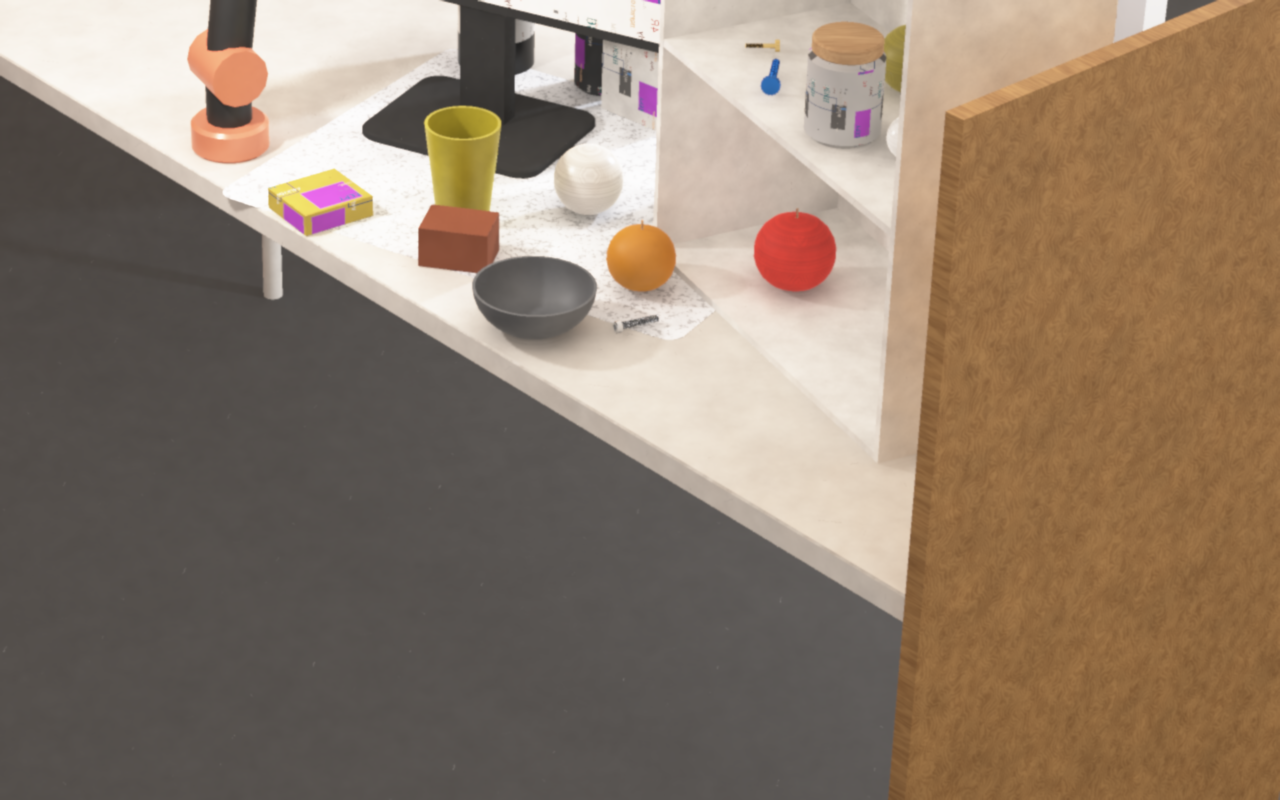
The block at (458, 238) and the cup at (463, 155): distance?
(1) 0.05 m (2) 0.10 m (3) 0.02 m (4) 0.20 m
2
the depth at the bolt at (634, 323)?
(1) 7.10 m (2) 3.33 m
2
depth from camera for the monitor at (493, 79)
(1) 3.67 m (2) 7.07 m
1
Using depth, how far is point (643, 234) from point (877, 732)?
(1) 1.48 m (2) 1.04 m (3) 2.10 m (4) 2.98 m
2
